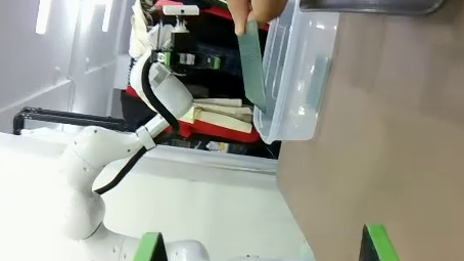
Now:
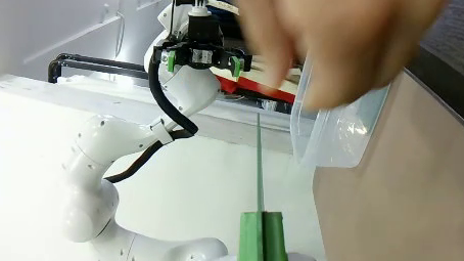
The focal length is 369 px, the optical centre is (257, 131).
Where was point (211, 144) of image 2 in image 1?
[174, 183]
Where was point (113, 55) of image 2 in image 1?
hidden
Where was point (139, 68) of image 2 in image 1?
[99, 118]
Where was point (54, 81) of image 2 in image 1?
[18, 133]
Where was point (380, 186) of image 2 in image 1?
[333, 139]
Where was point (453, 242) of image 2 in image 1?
[390, 135]
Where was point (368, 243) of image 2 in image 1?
[331, 183]
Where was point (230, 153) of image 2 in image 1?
[191, 189]
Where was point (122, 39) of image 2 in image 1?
[73, 102]
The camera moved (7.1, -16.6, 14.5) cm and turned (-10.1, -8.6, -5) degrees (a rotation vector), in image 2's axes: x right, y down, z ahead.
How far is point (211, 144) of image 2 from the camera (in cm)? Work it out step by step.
Same point in image 1: (174, 183)
Lens distortion: small
Corrected for the turn = (174, 183) rotated by (10.1, 8.6, 5) degrees = (230, 112)
Parallax in y = 112 - 144 = -32 px
Pixels from centre = 112 - 131 = -19 px
Depth = (focal length * move down - pixels from centre * move ahead) / parallax = (369 * (-16.6) - (-19) * 14.5) / (-32) = (-6125.4 - (-275.5)) / (-32) = -5849.9 / (-32) = 182.8 cm
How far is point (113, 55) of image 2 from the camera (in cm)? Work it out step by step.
Same point in image 1: hidden, so can't triangulate
Depth by eye ~ 402.5 cm
